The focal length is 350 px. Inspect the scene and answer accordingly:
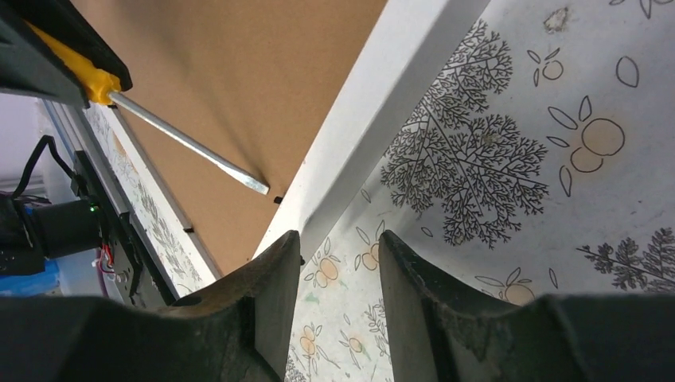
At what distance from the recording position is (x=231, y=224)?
20.2 cm

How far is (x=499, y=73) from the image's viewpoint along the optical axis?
0.371 ft

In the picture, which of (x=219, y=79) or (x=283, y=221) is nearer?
(x=283, y=221)

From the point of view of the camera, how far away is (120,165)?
1.209 feet

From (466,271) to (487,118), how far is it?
0.059 metres

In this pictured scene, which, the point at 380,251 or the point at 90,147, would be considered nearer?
the point at 380,251

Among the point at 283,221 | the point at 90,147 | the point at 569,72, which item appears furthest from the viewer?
the point at 90,147

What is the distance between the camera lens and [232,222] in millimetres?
201

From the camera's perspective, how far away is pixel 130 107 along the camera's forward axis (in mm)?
175

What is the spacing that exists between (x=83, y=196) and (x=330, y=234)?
414mm

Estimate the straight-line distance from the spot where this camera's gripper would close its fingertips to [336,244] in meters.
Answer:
0.030

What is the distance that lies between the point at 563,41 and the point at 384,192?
82 millimetres

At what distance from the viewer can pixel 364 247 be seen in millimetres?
166

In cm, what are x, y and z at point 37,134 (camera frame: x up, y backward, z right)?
(10.8, -61.2, -54.7)

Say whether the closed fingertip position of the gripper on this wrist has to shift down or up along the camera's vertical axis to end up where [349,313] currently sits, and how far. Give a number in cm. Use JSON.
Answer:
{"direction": "down", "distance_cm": 4.5}

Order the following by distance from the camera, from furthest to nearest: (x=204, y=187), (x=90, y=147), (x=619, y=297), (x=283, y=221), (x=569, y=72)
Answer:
(x=90, y=147) > (x=204, y=187) > (x=283, y=221) > (x=569, y=72) > (x=619, y=297)

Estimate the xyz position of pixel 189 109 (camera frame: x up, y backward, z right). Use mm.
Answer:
(52, -208, -92)

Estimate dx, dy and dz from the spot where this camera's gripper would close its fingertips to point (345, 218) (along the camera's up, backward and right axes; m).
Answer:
(0.007, -0.021, 0.003)

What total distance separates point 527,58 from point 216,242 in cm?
19.0

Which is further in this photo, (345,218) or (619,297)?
(345,218)

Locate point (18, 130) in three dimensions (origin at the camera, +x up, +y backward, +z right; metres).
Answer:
(0.111, -0.591, -0.559)

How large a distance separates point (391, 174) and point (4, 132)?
0.738m

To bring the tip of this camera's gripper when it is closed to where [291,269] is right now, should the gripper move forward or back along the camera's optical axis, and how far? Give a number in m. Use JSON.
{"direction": "back", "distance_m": 0.025}

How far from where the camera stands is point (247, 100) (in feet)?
0.548

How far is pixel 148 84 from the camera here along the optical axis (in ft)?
0.780

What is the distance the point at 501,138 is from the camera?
0.383ft

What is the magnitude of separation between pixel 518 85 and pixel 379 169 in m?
0.063
